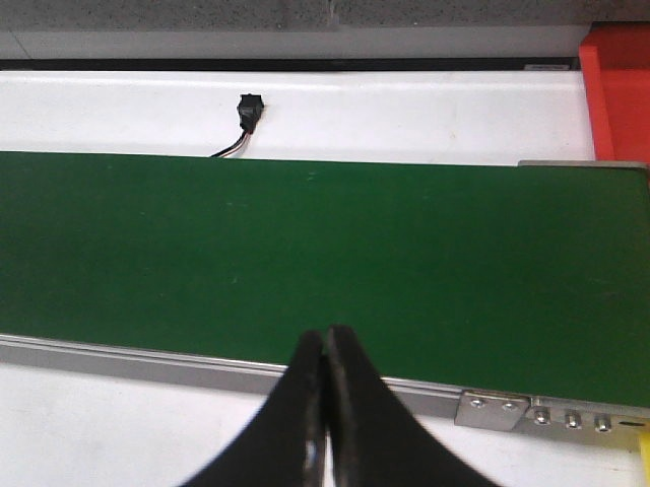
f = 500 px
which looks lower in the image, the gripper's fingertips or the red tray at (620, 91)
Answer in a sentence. The gripper's fingertips are lower in the image.
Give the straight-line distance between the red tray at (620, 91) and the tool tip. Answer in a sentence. The gap from the gripper tips to the red tray at (620, 91) is around 44 centimetres.
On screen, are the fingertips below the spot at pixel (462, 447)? No.
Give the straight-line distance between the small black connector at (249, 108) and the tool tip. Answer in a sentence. The gap from the gripper tips to the small black connector at (249, 108) is around 40 centimetres.
